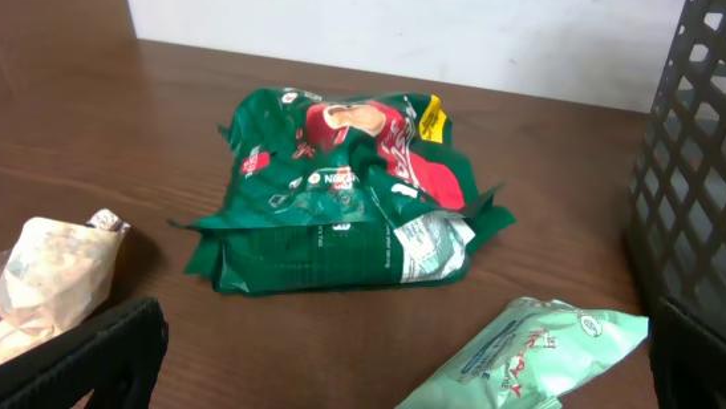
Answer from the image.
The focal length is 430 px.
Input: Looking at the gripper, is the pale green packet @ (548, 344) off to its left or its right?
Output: Right.
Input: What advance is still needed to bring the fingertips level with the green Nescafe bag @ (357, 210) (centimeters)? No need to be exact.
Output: Approximately 17 cm.
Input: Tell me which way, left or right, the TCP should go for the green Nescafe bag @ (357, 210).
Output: Left.
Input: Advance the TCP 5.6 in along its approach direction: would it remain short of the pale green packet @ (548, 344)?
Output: No.
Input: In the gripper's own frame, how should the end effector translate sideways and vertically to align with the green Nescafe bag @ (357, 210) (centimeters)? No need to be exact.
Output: Left by 1 cm and down by 7 cm.
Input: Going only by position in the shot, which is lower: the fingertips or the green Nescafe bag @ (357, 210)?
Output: The fingertips.
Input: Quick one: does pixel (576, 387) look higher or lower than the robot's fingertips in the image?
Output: Lower.
